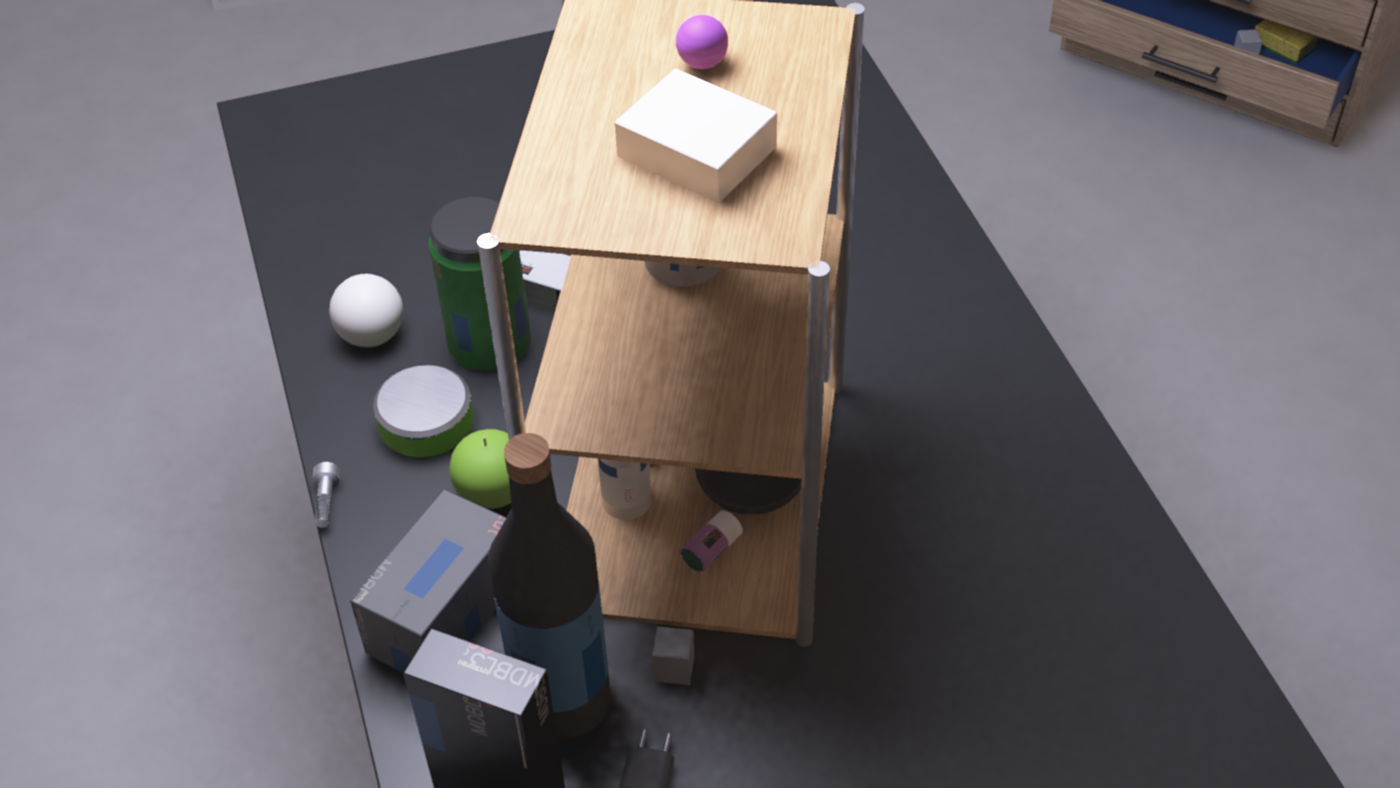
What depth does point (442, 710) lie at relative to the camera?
4.018 feet

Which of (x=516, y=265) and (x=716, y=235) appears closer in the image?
(x=716, y=235)

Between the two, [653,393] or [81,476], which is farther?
[81,476]

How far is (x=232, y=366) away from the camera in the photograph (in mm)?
2710

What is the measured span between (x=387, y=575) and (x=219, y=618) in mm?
1105

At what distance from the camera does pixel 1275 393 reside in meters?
2.629

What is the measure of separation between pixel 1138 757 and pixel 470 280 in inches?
26.57

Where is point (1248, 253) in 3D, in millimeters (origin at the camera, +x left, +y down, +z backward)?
(-872, -223, -2828)

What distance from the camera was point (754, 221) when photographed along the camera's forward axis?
3.762ft

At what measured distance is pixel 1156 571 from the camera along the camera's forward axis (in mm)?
1462

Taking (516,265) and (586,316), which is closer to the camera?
(586,316)

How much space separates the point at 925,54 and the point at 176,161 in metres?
1.323

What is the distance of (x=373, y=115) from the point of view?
1.876 m

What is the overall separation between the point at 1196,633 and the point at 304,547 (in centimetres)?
141.9

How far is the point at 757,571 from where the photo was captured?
1462 millimetres

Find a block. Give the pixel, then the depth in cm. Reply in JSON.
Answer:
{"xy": [673, 655], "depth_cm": 137.1}

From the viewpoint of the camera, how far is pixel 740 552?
1476 millimetres

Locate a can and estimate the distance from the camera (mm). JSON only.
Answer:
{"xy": [423, 411], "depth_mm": 1549}

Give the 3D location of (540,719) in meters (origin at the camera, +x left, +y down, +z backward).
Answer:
(0.110, 0.224, -1.225)
